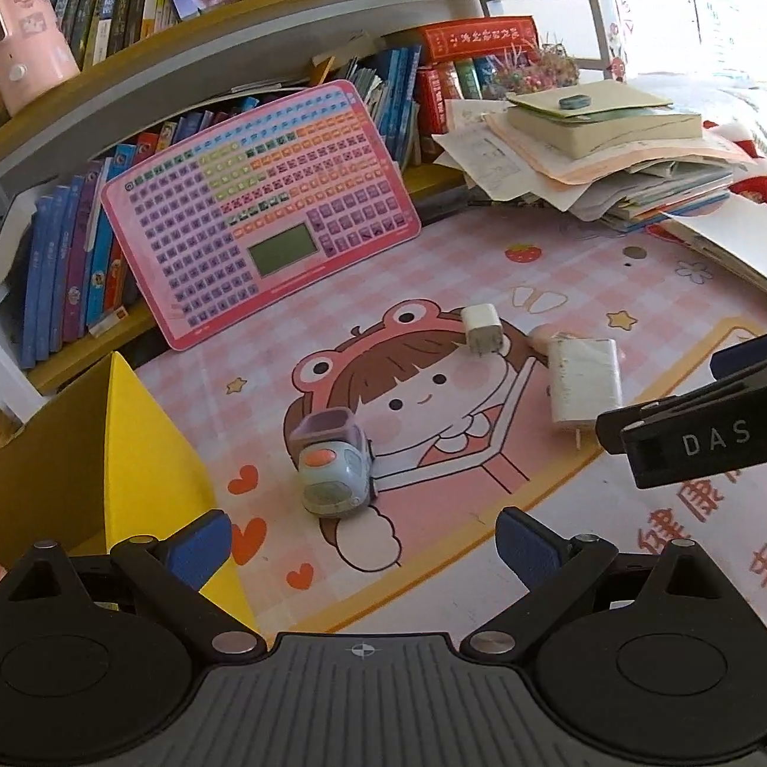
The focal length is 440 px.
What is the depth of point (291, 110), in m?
0.408
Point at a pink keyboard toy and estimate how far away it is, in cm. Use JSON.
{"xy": [258, 207], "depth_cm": 43.2}
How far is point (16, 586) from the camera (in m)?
0.064
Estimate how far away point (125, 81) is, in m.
0.359
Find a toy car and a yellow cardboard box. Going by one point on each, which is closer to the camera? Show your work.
Toy car: at (335, 466), depth ≈ 23.5 cm
Yellow cardboard box: at (140, 449), depth ≈ 20.5 cm
Compare the depths: 20.5 < 23.5
Answer: yellow cardboard box
